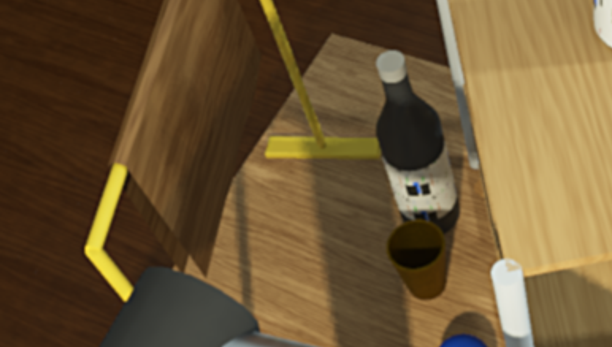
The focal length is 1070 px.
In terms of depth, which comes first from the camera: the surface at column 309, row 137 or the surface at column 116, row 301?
Comparing how far the surface at column 309, row 137 and the surface at column 116, row 301 are from the camera, the nearer is the surface at column 309, row 137.
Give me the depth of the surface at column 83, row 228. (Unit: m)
Measured from the camera, the surface at column 83, row 228 is 2.55 metres away.
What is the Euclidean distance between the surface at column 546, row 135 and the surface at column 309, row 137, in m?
The segment joining the surface at column 546, row 135 and the surface at column 309, row 137 has a length of 0.72 metres.
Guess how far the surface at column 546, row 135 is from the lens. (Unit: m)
In this image, the depth of the surface at column 546, row 135 is roughly 0.78 metres.
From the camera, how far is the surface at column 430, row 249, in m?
The surface at column 430, row 249 sits 1.29 metres from the camera.
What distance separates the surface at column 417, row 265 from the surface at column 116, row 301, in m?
The straight-line distance between the surface at column 417, row 265 and the surface at column 116, row 301 is 1.23 metres.
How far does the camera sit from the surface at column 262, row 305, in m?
The distance between the lens and the surface at column 262, row 305 is 1.35 metres.
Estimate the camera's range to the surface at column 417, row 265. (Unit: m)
Measured from the camera, the surface at column 417, row 265 is 1.32 metres away.
